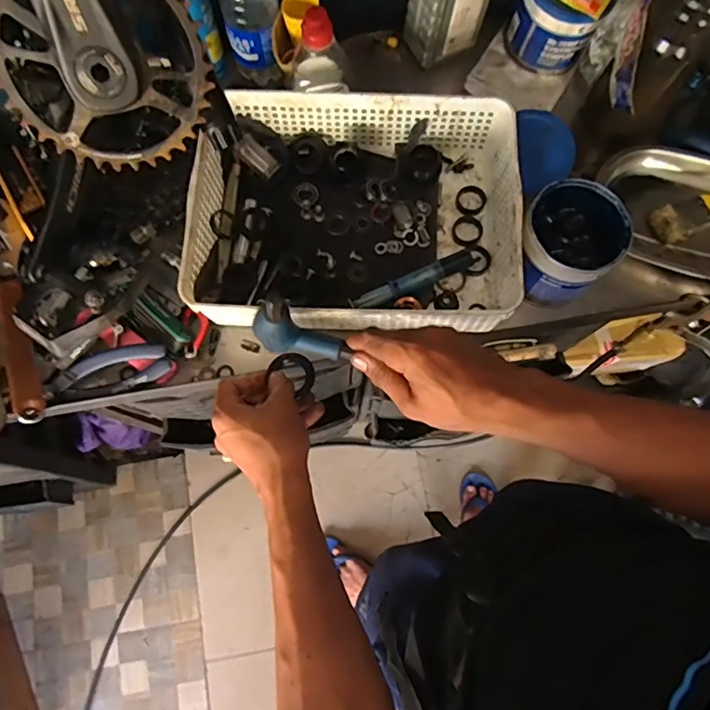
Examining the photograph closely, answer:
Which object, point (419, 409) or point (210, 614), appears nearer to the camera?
point (419, 409)

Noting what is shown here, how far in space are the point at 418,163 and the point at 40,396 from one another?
47.7 cm

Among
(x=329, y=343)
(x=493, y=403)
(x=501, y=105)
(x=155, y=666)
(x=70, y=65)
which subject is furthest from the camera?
(x=155, y=666)

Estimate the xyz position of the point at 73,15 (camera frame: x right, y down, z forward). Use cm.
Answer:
(-16.4, -19.8, 30.5)

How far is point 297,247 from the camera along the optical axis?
0.586 metres

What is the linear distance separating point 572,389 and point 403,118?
35.7 cm

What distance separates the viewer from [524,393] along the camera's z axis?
15.69 inches

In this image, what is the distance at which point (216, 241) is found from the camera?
1.852ft

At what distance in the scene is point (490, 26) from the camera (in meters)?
0.661

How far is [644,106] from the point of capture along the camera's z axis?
1.931 feet

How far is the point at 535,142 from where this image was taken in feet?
2.000

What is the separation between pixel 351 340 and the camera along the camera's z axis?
0.442 meters

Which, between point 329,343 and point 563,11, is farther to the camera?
point 563,11

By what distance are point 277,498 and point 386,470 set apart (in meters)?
0.956

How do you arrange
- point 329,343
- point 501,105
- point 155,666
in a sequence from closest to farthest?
point 329,343 → point 501,105 → point 155,666

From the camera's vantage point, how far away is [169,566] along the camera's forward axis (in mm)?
1296

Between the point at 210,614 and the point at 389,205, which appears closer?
the point at 389,205

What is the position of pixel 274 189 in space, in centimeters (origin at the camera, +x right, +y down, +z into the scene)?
(-9.3, -19.1, 60.4)

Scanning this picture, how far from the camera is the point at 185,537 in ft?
4.306

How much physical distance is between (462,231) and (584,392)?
0.267m

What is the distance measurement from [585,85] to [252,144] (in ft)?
1.444

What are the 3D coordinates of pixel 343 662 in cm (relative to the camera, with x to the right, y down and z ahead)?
(-0.8, 21.7, 37.0)

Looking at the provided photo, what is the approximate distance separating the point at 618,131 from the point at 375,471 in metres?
0.959
